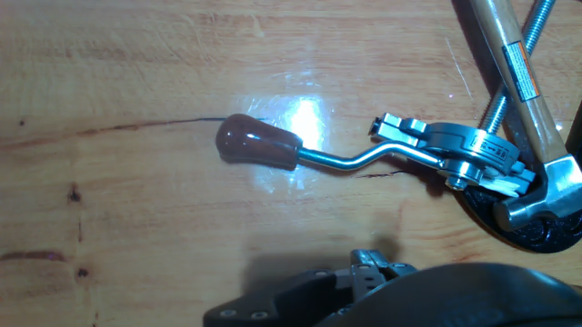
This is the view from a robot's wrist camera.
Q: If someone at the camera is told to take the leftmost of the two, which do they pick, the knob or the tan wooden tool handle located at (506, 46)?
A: the knob
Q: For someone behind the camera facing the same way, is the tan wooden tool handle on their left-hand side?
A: no
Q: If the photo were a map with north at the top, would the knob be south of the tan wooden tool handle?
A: yes
